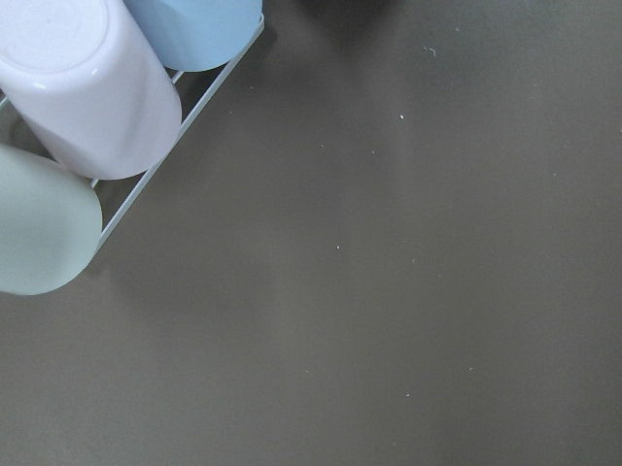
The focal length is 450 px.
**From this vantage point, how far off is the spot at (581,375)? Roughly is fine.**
~37 centimetres

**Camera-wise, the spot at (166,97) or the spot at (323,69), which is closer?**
The spot at (166,97)

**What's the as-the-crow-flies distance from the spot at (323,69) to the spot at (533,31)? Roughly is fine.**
~17 centimetres

